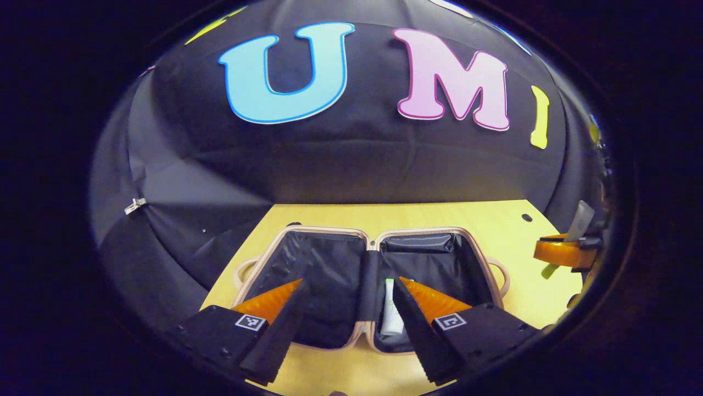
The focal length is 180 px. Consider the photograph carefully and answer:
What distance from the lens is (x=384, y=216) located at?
55.8 cm

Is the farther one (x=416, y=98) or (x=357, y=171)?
(x=357, y=171)

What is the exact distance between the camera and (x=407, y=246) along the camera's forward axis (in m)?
0.385

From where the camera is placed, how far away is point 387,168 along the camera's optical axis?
47.1cm

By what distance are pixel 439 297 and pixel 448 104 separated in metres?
0.443

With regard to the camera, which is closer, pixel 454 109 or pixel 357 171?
pixel 454 109

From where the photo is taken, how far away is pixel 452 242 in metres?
0.372

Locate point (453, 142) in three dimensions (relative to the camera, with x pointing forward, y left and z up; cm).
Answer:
(39.1, -27.7, 18.0)

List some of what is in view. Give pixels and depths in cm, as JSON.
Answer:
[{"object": "suitcase", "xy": [307, 231], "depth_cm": 41.8}]

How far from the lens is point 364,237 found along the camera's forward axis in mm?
390

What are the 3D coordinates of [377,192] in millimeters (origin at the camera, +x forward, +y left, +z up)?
(535, -81, 31)

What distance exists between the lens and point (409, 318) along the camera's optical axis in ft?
0.301

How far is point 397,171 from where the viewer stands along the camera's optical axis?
477 mm

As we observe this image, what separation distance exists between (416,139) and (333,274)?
407 mm

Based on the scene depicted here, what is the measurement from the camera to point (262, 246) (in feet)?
1.493

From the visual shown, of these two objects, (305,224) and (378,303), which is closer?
(378,303)

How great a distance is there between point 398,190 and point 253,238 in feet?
1.598

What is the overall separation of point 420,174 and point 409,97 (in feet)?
0.822
